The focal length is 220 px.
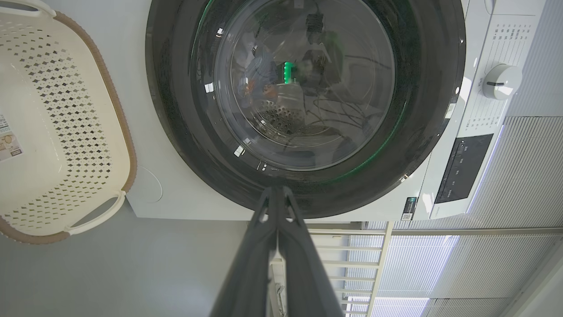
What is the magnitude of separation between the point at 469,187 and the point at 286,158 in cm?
34.5

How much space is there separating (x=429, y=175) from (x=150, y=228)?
2.231 feet

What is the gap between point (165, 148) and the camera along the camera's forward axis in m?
0.421

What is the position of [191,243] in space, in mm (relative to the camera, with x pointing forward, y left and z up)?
(804, 331, -315)

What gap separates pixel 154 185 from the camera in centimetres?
46.9

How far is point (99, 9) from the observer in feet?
1.015

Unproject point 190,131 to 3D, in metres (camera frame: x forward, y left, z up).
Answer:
(0.348, 0.146, 0.043)

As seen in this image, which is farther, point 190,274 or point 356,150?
point 190,274

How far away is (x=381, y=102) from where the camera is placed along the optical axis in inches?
13.61

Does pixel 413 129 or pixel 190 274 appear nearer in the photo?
pixel 413 129

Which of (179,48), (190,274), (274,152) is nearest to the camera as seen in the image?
(179,48)

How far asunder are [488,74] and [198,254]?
96.4cm

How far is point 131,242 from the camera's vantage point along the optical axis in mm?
529

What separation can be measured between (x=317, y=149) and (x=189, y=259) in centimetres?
67.1

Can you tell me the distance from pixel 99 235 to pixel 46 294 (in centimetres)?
12.5

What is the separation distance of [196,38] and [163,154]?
23.6cm

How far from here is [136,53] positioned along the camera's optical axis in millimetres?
338

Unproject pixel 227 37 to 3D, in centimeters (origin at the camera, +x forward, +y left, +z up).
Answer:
(33.0, 8.4, 18.7)

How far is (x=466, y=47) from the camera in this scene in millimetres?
257

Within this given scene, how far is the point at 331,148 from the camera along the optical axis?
1.285 feet

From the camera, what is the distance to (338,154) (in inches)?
15.21

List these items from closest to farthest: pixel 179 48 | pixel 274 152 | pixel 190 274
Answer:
pixel 179 48 < pixel 274 152 < pixel 190 274

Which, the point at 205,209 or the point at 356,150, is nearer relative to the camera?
the point at 356,150
